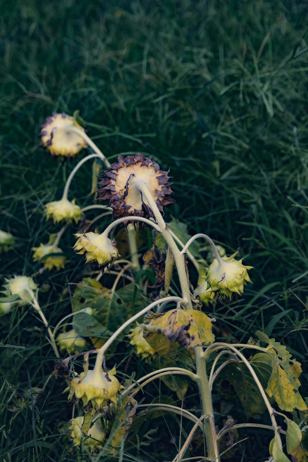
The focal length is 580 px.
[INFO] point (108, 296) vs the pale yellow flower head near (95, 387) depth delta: 51 cm
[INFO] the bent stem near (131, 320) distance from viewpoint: 116 cm
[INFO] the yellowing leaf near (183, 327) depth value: 112 cm
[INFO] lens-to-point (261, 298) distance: 170 cm
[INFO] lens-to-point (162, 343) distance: 125 cm
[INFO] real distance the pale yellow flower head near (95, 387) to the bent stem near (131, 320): 15 cm
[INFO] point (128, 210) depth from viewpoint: 127 cm
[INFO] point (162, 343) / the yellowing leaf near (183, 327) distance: 14 cm
